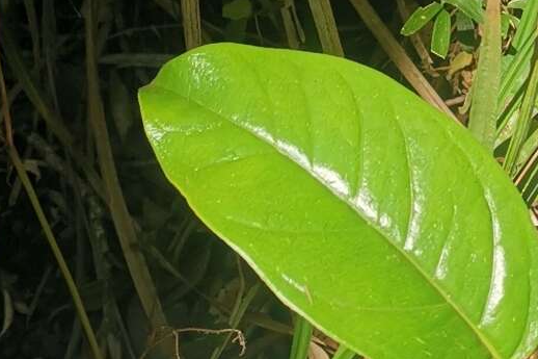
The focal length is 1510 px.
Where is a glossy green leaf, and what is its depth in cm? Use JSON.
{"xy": [356, 209], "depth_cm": 29.0}
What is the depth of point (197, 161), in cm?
28.9
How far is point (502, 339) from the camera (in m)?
0.29
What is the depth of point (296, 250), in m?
0.28
